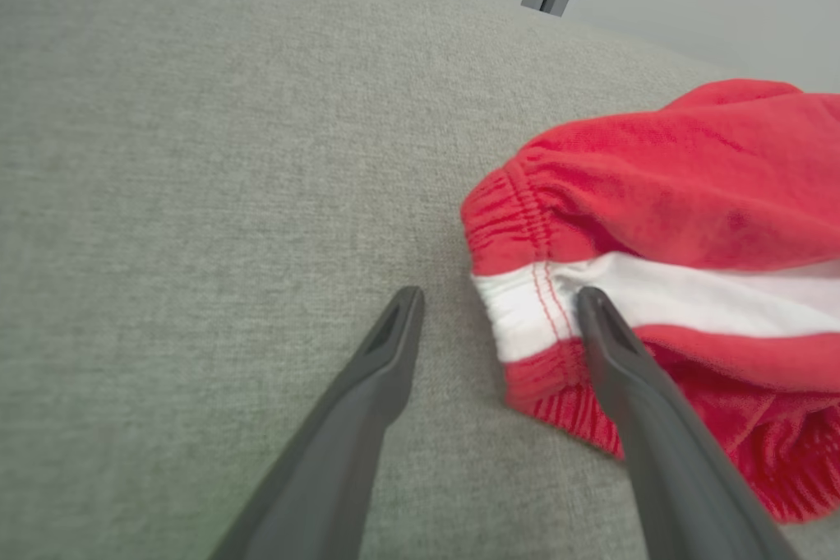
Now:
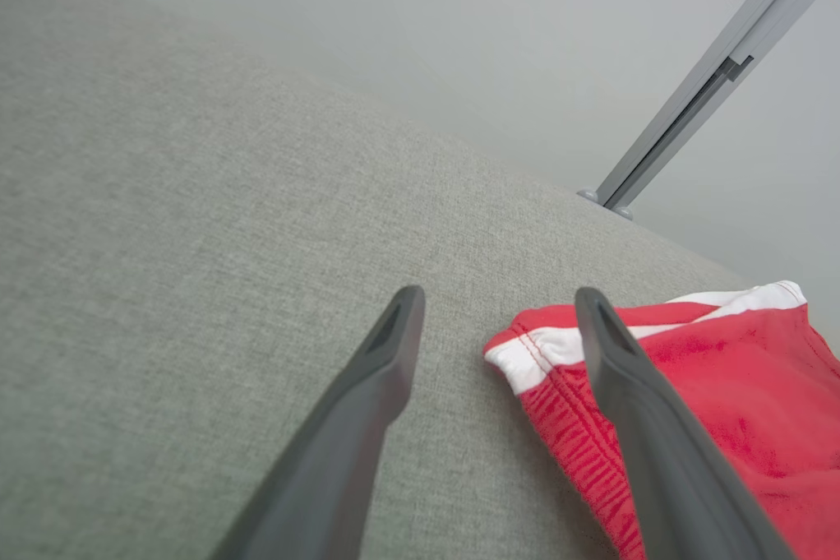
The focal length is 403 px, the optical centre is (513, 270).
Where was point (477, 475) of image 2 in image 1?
[309, 292]
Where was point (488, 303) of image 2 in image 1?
[319, 108]
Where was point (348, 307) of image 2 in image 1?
[111, 143]
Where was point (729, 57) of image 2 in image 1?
out of view
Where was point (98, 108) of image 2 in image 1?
out of view
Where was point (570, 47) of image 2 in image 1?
out of view
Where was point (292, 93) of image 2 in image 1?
out of view
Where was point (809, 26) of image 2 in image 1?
out of view
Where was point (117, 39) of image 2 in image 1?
out of view
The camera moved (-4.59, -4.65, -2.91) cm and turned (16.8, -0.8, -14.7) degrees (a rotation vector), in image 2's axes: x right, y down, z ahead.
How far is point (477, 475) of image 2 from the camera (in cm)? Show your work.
Match in image 1: (309, 292)
Lens distortion: small
Without the rotation = (309, 292) rotated by (-16.8, 0.8, 14.7) degrees = (294, 359)
Parallax in x = 294 - 477 = -183 px
Pixels from centre = 294 - 513 = -219 px
Depth = (focal length · move right - pixels from centre · move ahead) / parallax = (403 · (-4.59) - (-219) · (-2.91)) / (-183) = (-1849.77 - 637.29) / (-183) = -2487.06 / (-183) = 13.6 cm
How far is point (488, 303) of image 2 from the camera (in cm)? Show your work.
Match in image 1: (319, 108)
Lens distortion: small
Without the rotation = (319, 108) rotated by (-16.8, 0.8, 14.7) degrees = (370, 195)
Parallax in x = 370 - 488 = -118 px
Pixels from centre = 370 - 513 = -143 px
Depth = (focal length · move right - pixels from centre · move ahead) / parallax = (403 · (-4.59) - (-143) · (-2.91)) / (-118) = (-1849.77 - 416.13) / (-118) = -2265.9 / (-118) = 19.2 cm
